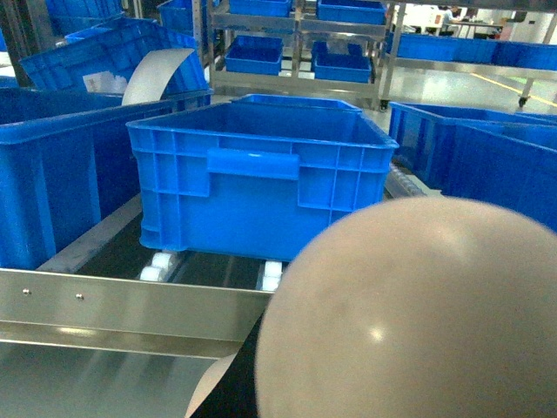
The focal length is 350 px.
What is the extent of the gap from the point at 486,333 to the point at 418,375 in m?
0.014

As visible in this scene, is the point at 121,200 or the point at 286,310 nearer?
the point at 286,310

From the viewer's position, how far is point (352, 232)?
8.4cm

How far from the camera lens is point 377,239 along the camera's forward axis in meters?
0.079

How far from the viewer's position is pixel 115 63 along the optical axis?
2.569 ft

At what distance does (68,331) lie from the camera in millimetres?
400

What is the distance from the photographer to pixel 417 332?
63mm

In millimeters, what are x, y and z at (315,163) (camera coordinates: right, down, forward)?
(32, -59, 394)

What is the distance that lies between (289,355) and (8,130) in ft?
1.234

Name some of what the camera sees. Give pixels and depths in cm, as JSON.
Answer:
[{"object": "beige tray", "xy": [161, 73], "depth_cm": 72.3}]

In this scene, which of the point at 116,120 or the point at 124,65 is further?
the point at 124,65

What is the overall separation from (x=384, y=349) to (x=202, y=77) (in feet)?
3.794

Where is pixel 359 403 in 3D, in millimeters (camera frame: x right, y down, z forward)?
(13, 34, 63)

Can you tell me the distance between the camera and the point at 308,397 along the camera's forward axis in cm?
7.1

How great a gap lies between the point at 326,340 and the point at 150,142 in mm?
389

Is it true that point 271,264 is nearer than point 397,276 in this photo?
No

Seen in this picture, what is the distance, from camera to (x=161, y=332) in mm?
395

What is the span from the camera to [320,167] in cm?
39.3
